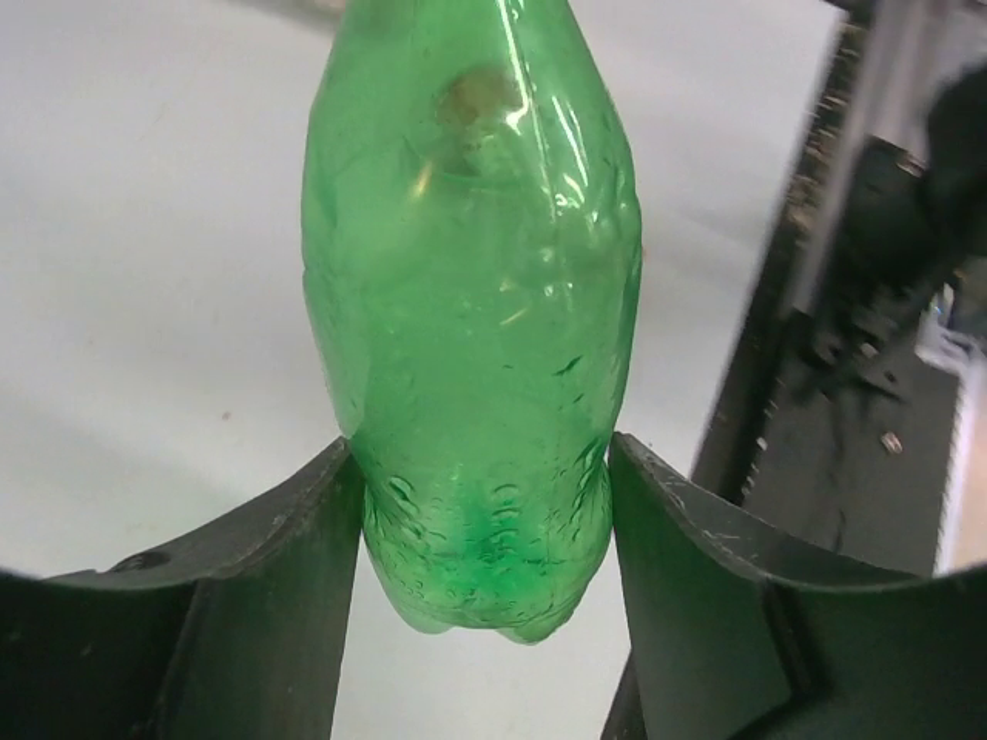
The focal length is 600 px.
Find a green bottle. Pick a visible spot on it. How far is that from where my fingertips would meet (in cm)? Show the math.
Where the fingertips would meet: pixel (491, 446), depth ~ 14.9 cm
Green bottle: pixel (471, 215), depth ~ 8.2 cm
Forward = object depth - fingertip depth = 8.2 - 14.9 = -6.7 cm
Right of the fingertips ~ -0.2 cm
Down from the fingertips ~ -4.0 cm
Straight-line distance = sqrt(forward**2 + right**2 + down**2) = sqrt((-6.7)**2 + (-0.2)**2 + (-4.0)**2) = 7.8 cm
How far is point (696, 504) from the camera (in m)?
0.100
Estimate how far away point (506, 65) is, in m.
0.075
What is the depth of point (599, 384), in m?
0.102
